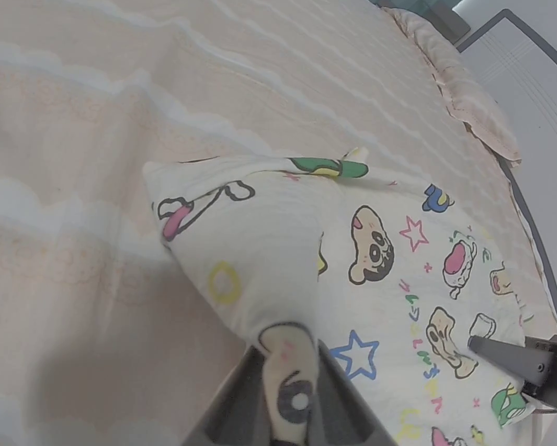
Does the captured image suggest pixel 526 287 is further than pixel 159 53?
Yes

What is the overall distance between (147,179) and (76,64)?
8.6cm

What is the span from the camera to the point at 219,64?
0.578 ft

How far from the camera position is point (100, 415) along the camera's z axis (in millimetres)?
72

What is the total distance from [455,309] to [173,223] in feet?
0.64

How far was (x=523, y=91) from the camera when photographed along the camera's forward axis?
0.73 metres

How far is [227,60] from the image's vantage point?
18.2 centimetres

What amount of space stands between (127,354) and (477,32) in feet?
5.20

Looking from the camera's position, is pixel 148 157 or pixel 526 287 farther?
pixel 526 287

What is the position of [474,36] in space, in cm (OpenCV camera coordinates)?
(92.3, -86.1, 91.5)

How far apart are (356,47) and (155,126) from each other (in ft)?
1.26

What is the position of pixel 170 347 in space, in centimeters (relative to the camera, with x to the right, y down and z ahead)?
(-4.0, 4.7, 9.4)

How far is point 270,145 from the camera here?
0.17 m

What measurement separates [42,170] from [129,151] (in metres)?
0.04

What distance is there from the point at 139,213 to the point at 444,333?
0.20m

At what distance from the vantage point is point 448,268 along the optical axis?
0.18 metres

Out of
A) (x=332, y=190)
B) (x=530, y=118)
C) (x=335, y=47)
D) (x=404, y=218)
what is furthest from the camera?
(x=530, y=118)

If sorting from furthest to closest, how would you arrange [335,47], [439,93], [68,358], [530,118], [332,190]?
[530,118] → [439,93] → [335,47] → [332,190] → [68,358]

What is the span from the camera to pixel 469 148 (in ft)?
1.74

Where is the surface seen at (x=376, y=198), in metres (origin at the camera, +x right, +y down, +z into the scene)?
(0.061, -0.015, 0.163)

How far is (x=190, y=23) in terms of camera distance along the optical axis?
17.8cm

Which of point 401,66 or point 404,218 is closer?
point 404,218

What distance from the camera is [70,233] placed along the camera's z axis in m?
0.09
